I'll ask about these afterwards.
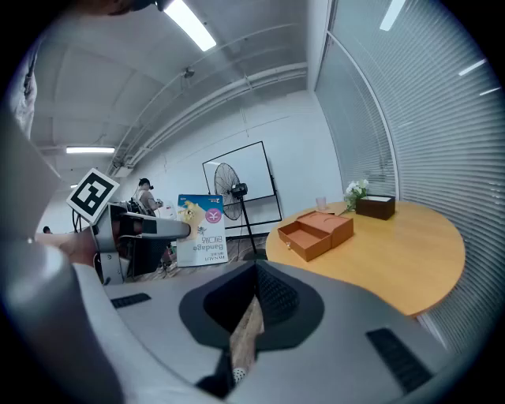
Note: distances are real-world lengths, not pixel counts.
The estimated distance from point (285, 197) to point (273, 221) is 0.48 m.
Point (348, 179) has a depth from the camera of 1.36 m.
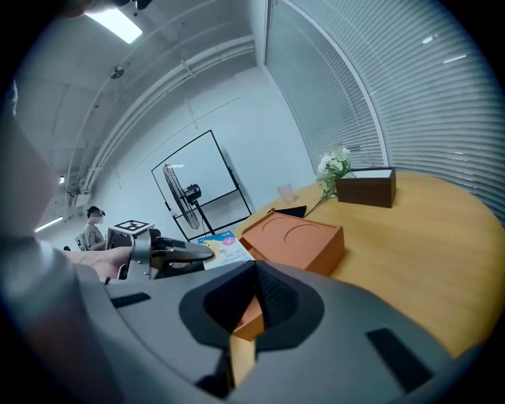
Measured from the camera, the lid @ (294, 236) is 0.25 m away.
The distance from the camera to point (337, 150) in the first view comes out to 1.45 m.
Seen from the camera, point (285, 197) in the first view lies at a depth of 2.04 m.
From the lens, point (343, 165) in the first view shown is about 1.40 m away.
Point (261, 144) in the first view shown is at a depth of 1.77 m.
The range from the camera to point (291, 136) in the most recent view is 1.49 m.
